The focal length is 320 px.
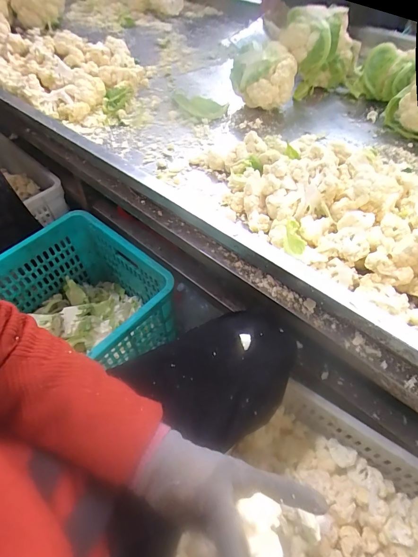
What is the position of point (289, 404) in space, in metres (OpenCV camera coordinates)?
(0.149, 0.235, 0.601)

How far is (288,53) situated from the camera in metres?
0.78

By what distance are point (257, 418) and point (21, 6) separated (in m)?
1.55

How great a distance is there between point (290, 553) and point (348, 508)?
113mm

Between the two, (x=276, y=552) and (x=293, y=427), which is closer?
(x=276, y=552)

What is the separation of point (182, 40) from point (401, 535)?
143.2 cm

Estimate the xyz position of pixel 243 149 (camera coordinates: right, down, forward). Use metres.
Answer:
(0.075, -0.282, 0.703)

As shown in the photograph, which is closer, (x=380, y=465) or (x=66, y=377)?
(x=66, y=377)

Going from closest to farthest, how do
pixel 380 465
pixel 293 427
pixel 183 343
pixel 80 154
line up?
1. pixel 183 343
2. pixel 380 465
3. pixel 293 427
4. pixel 80 154

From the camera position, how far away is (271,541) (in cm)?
27.5

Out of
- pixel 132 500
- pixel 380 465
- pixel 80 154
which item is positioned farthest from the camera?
pixel 80 154

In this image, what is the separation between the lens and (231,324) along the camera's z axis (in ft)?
1.52

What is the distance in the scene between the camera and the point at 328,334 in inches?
18.59

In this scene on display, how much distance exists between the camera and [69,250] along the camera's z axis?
32.39 inches

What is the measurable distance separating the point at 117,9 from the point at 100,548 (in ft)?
5.21

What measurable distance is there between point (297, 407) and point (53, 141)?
758 millimetres

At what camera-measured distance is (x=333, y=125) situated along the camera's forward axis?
0.86 meters

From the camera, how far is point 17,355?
0.968ft

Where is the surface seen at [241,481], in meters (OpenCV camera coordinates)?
(0.029, 0.183, 0.291)

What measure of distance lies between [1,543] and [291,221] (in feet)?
1.70

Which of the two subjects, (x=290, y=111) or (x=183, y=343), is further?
(x=290, y=111)

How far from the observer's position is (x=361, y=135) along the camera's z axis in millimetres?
825

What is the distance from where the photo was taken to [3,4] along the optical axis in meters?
1.20
